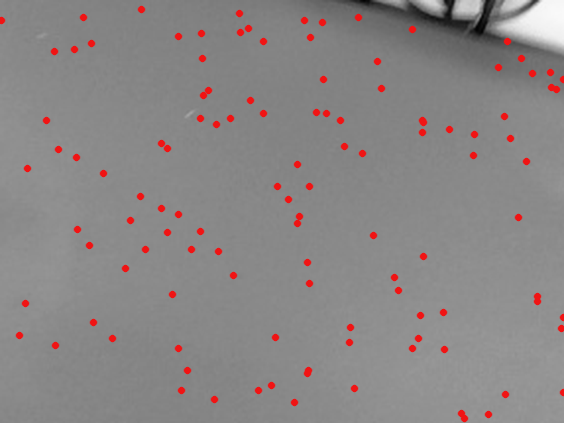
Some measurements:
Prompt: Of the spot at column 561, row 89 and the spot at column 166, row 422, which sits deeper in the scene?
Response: spot at column 561, row 89

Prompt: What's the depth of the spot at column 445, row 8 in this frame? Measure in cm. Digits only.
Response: 66.6

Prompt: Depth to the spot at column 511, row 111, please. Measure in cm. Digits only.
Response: 65.8

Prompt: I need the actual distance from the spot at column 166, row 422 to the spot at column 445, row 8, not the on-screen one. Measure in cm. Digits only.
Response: 40.7

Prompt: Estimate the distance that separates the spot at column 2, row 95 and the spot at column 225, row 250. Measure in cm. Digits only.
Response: 22.1

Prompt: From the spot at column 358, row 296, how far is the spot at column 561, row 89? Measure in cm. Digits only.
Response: 23.9

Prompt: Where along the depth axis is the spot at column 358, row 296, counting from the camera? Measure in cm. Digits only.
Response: 61.5

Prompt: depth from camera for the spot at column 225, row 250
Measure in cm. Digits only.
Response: 60.5

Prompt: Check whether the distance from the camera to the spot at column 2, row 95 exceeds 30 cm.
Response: yes

